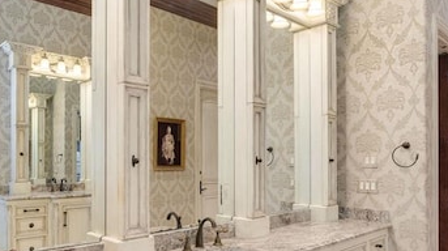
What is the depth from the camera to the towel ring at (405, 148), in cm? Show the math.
Edges: (395, 146), (412, 167)
Real size across the line of sight ~ 21.3 cm
Size in pixels = sqrt((412 - 395)**2 + (167 - 146)**2) = 27 px
Focal length ~ 400 px
Distance from the camera = focal length * real size / size in pixels = 400 * 21.3 / 27 = 315.6 cm
